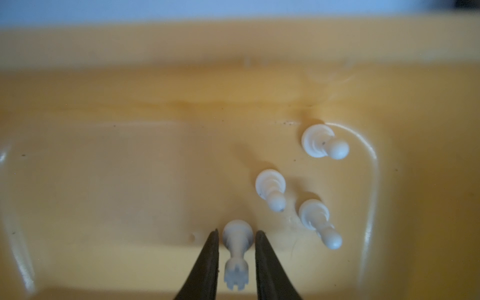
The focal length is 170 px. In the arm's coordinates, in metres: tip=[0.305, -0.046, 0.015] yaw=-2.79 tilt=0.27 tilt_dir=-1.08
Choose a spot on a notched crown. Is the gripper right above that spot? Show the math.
Notched crown: pixel (237, 253)
Spot straight below the gripper: (236, 243)
Gap right in the image ≈ 0.000 m
Gap up in the image ≈ 0.000 m
Image right, in the arm's axes = (cos(yaw), sin(yaw)) = (cos(-2.79), sin(-2.79)) = (-0.939, -0.344)
Image up, in the arm's axes = (-sin(yaw), cos(yaw)) = (0.344, -0.939)
Move = gap right · image right + gap up · image up = 0.000 · (-0.939, -0.344) + 0.000 · (0.344, -0.939) = (0.000, 0.000) m
New position = tip + move = (0.305, -0.046) + (0.000, 0.000) = (0.305, -0.046) m
Length of the move = √(0.000² + 0.000²) = 0.000 m
Lined up (within 0.02 m)? 0.000 < 0.02, so yes
